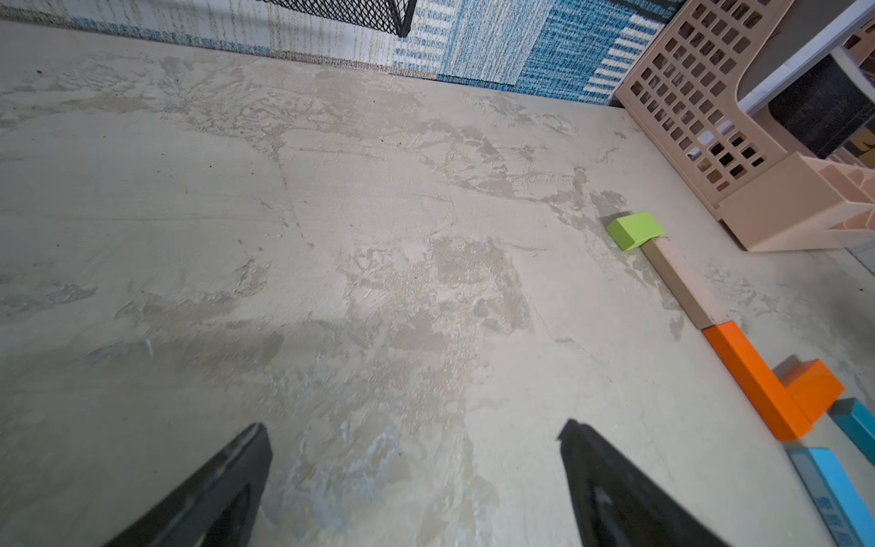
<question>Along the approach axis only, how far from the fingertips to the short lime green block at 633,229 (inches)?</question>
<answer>9.1 in</answer>
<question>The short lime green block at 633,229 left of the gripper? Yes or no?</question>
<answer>no</answer>
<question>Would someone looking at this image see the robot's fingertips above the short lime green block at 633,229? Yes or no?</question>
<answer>no</answer>
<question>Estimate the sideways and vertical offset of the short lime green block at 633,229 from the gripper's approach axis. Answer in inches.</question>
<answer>right: 8.2 in, then down: 0.8 in</answer>
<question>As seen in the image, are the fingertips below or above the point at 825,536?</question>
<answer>above</answer>
